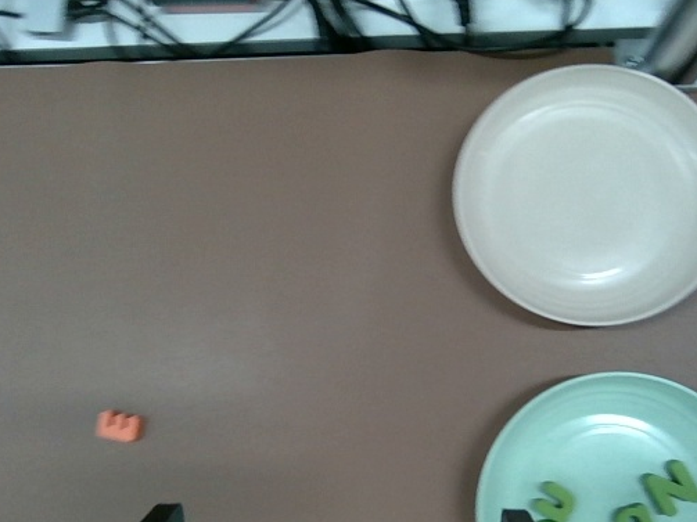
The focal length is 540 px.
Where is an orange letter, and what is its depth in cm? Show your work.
Location: (121, 425)
Endpoints: (96, 422), (143, 431)
Size in pixels = √((143 − 96)² + (431 − 422)²) = 48 px
Real size ≈ 3.9 cm
Depth = focal length × real size ÷ size in pixels = 540 × 3.9 ÷ 48 = 43.9 cm
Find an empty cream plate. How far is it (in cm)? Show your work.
Location: (596, 195)
Endpoints: (595, 64), (595, 326)
Size in pixels = 326 − 64 = 262 px
Real size ≈ 19.9 cm
Depth = focal length × real size ÷ size in pixels = 540 × 19.9 ÷ 262 = 41.0 cm
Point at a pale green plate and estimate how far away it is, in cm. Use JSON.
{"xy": [621, 425], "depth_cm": 39.0}
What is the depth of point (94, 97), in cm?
46.7
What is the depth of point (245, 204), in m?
0.443
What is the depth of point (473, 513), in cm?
40.0
